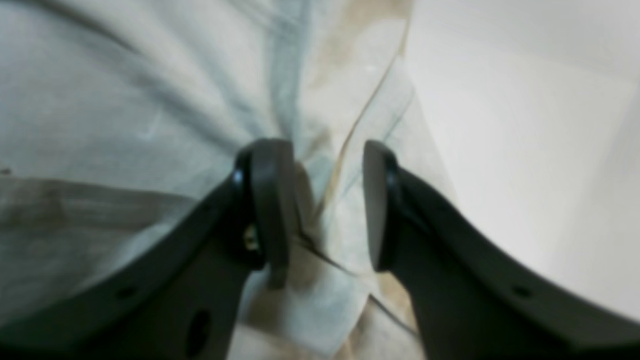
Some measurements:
For this image, determine the depth of the spot at pixel (437, 94).
(A) 0.066 meters
(B) 0.144 meters
=> B
Tell me the distance between the camera and the t-shirt at (107, 107).
(A) 0.059 meters
(B) 0.259 meters
(C) 0.123 meters
(D) 0.028 meters
=> C
What's nearer the camera in this picture, the spot at pixel (23, 166) or the spot at pixel (614, 90)?
(A) the spot at pixel (23, 166)
(B) the spot at pixel (614, 90)
=> A
Find the distance between the spot at pixel (267, 355) and the camera.
(A) 0.260 meters
(B) 0.119 meters
=> B
Would you say the spot at pixel (635, 248) or the spot at pixel (176, 3) is farther from the camera?
(A) the spot at pixel (176, 3)
(B) the spot at pixel (635, 248)
=> B
From this vantage point, how far off is the spot at pixel (131, 143)?
(A) 0.116 meters
(B) 0.064 meters
=> A
